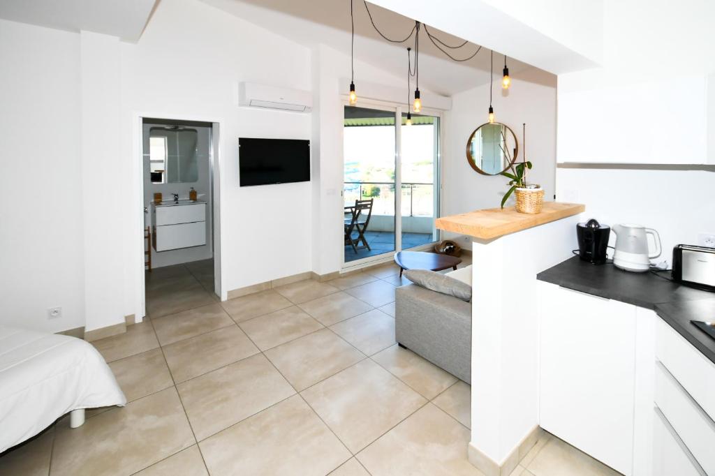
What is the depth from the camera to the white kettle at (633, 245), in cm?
204.5
